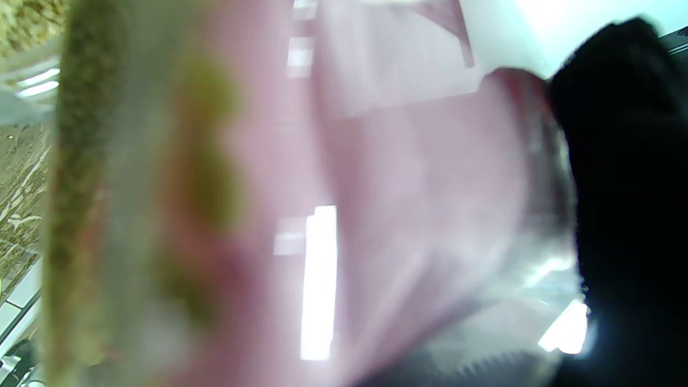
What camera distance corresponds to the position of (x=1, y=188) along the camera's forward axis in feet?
0.751

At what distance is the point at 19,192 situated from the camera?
0.840 feet

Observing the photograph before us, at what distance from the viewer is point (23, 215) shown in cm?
28.7

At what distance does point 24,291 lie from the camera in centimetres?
45.6

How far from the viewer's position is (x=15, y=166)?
0.747ft

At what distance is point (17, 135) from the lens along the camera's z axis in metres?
0.208

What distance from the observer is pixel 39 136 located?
9.21 inches

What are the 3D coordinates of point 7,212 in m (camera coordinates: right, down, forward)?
(-0.295, 0.017, 0.256)

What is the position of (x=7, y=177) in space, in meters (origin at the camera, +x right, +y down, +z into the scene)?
(-0.262, -0.012, 0.228)

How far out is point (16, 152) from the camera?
219 millimetres

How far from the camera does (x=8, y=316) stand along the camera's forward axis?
0.443 meters
